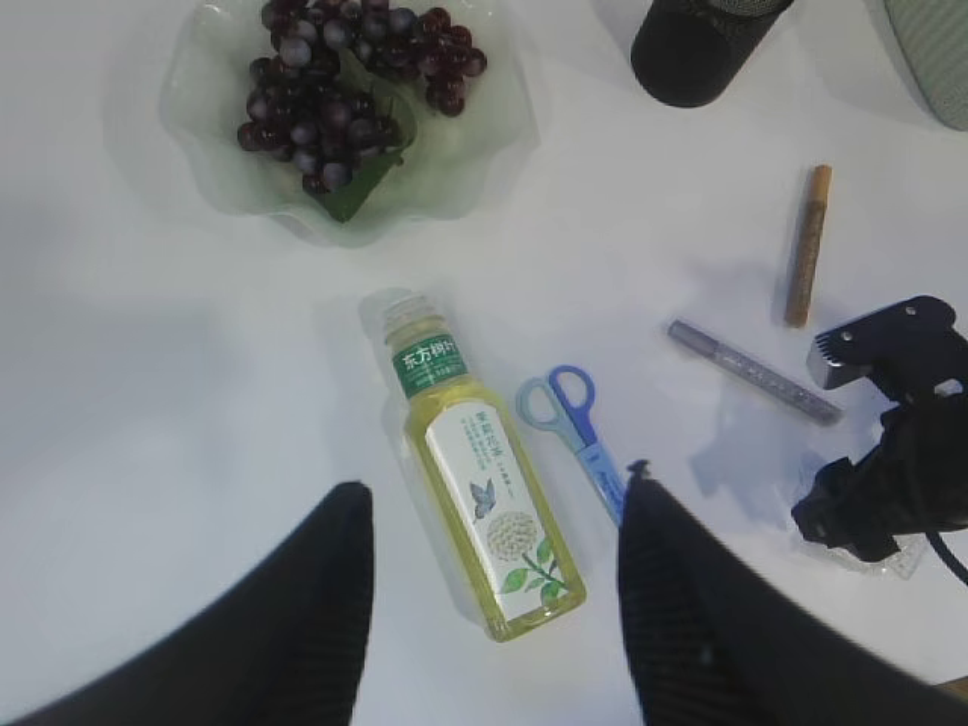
[request] From the camera's perspective, should a hand pushing the scissors sideways toward the gripper start on its right or left side?
1. left 2. right
[reply] 2
[request] From the camera's view, is it false that the scissors is to the right of the gripper?
1. yes 2. no
[reply] 2
